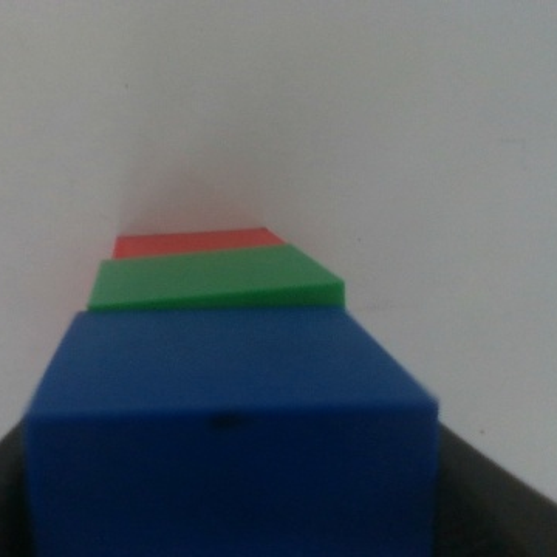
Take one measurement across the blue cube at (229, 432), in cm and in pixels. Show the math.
True span ~ 5.8 cm
Edge pixels: (25, 432), (437, 432)
Span in pixels = 437 - 25 = 412 px
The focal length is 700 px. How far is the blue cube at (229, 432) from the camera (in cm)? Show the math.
Distance from the camera = focal length * true span / span in pixels = 700 * 5.8 / 412 = 9.9 cm
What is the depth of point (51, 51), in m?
0.22
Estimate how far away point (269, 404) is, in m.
0.10
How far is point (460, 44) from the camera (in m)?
0.23
